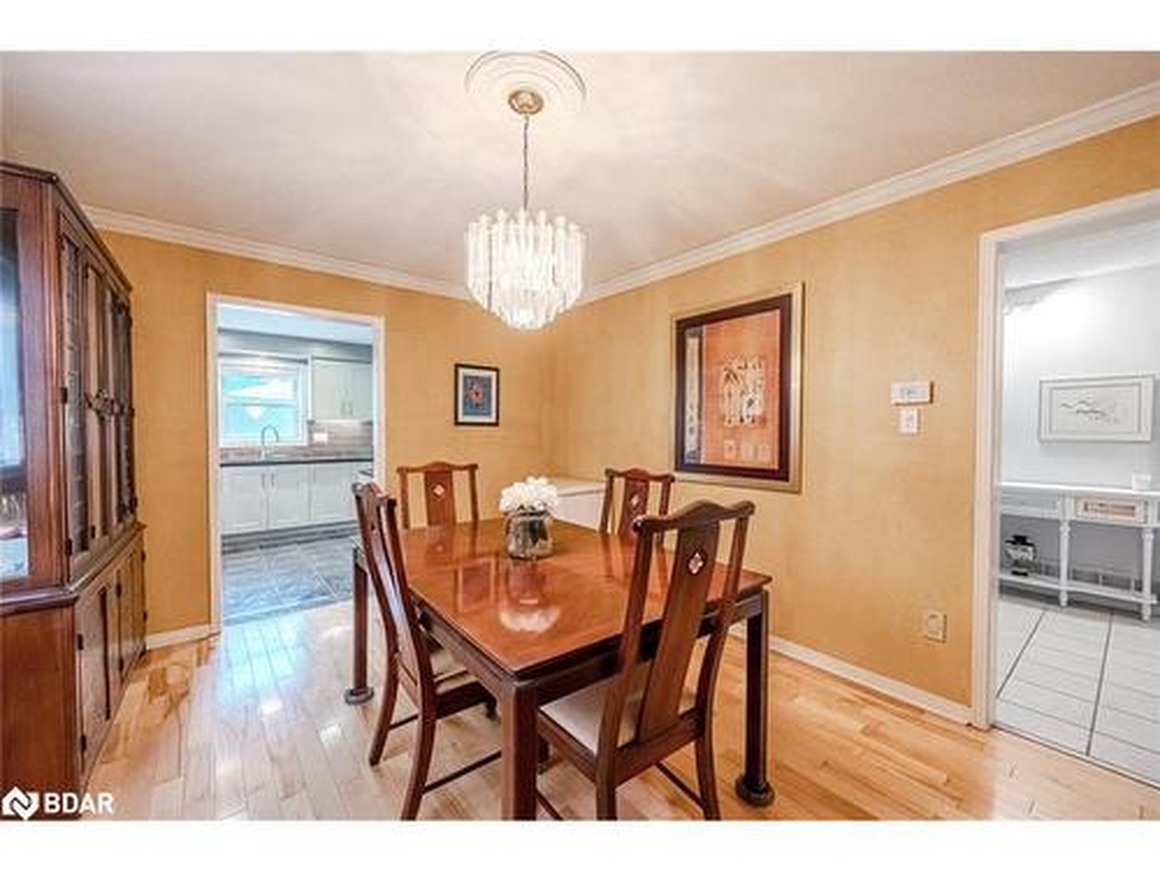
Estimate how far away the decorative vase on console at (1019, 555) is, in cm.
358.6
